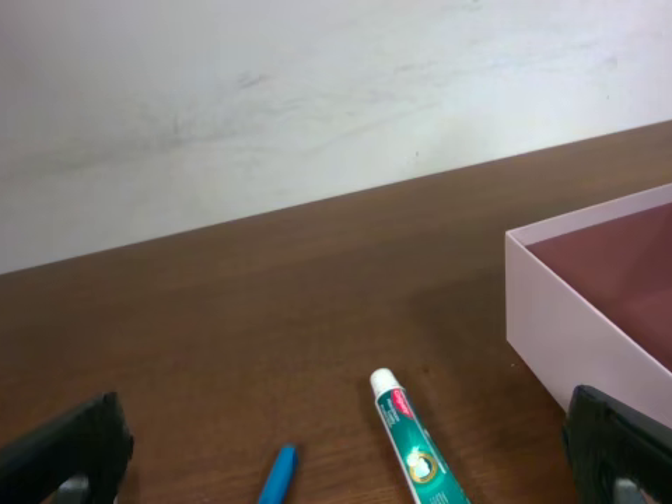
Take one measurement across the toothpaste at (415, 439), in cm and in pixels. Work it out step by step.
True span ~ 2.0 cm
Endpoints: (396, 452), (427, 433)
Span in pixels = sqrt((427 - 396)**2 + (452 - 433)**2) = 36 px
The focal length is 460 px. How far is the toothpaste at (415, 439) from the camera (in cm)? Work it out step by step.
Distance from the camera = focal length * true span / span in pixels = 460 * 2.0 / 36 = 25.6 cm
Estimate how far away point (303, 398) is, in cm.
32.4
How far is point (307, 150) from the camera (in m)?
0.578
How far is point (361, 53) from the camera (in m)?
0.530
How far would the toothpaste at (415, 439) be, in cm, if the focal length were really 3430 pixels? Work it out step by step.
Distance from the camera = focal length * true span / span in pixels = 3430 * 2.0 / 36 = 190.6 cm
